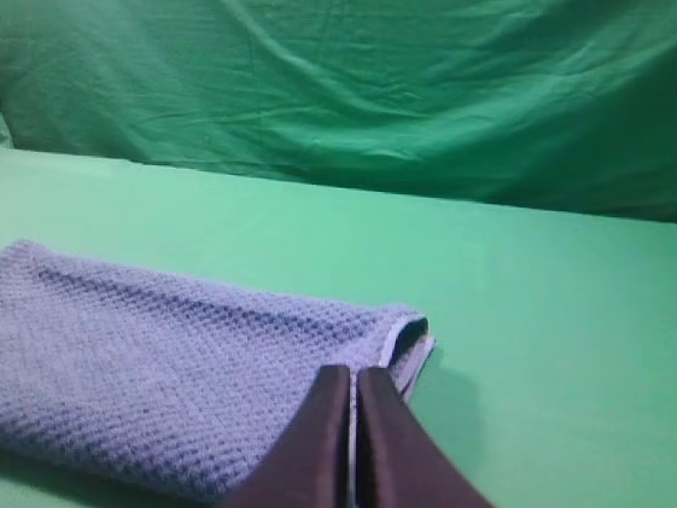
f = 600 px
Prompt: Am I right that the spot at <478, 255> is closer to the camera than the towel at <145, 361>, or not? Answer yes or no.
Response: No.

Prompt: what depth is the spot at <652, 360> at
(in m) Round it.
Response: 0.44 m.

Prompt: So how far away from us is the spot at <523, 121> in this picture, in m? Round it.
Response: 0.68 m.

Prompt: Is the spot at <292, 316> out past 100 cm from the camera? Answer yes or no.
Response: No.

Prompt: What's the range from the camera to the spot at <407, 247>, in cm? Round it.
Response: 61 cm.

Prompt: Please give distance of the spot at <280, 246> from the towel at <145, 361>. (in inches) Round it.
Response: 9 in.

